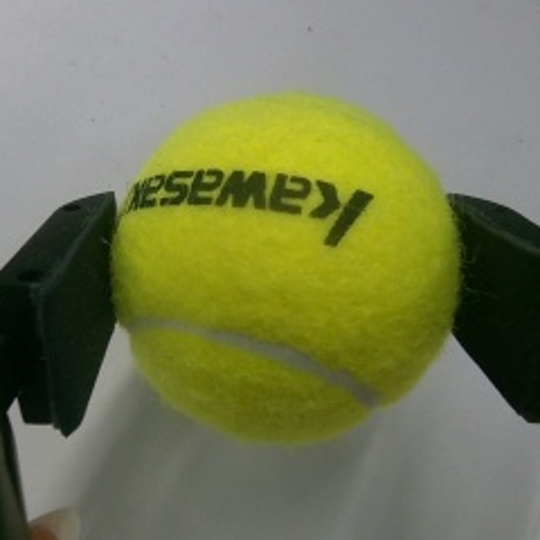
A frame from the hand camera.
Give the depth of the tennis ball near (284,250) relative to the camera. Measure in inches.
Around 3.0 inches.

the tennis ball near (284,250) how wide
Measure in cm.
6.4 centimetres, roughly.

